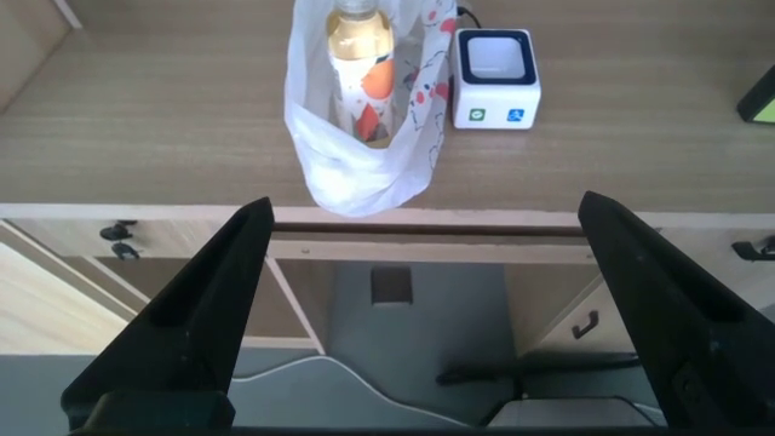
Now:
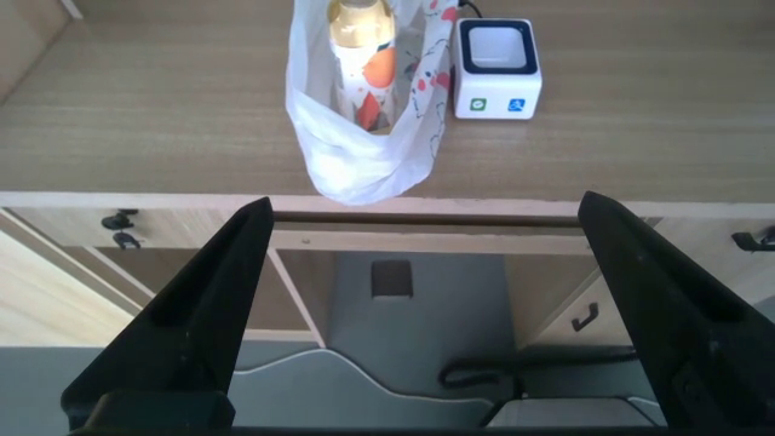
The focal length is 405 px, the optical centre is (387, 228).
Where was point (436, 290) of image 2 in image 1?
[436, 296]
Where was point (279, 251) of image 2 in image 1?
[278, 260]
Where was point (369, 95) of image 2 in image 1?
[368, 106]
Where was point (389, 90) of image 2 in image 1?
[388, 101]
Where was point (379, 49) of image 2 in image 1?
[378, 61]
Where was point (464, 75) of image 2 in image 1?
[463, 86]
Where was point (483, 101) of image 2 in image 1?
[482, 111]
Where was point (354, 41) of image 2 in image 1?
[352, 54]
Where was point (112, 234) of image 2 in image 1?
[110, 244]
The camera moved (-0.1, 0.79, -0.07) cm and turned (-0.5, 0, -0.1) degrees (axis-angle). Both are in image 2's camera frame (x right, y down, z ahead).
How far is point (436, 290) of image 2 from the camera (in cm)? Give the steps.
In image 1: (436, 296)
Lens distortion: small
Corrected for the turn = (436, 296) rotated by (0.5, 0, 0.1) degrees = (436, 292)
Disparity in y = 292 - 290 = 2 px, too small to triangulate
Depth ≈ 113.2 cm
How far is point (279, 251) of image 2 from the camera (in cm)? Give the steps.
In image 1: (278, 260)
Lens distortion: small
Corrected for the turn = (278, 260) rotated by (0.5, 0, 0.1) degrees = (278, 256)
Disparity in y = 256 - 251 = 5 px, too small to triangulate
Depth ≈ 60.5 cm
